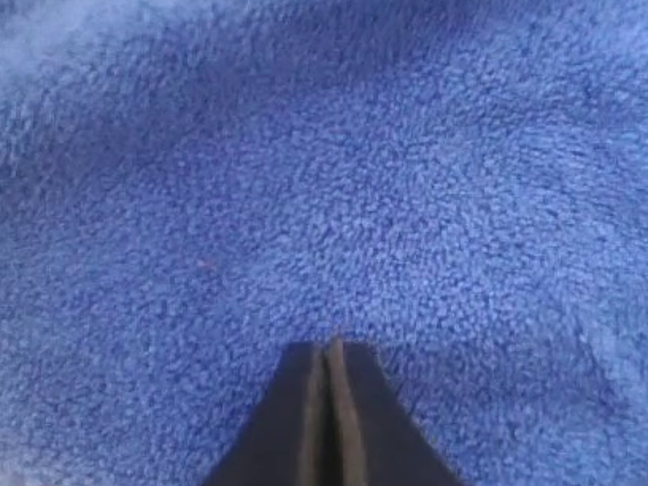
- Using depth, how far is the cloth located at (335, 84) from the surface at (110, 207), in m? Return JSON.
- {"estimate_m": 0.042}
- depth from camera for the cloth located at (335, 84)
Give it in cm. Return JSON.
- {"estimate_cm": 13.0}
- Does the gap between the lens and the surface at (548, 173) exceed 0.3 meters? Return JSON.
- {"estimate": false}
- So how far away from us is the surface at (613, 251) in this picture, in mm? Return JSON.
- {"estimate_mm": 131}
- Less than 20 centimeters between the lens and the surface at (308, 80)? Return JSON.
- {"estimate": true}
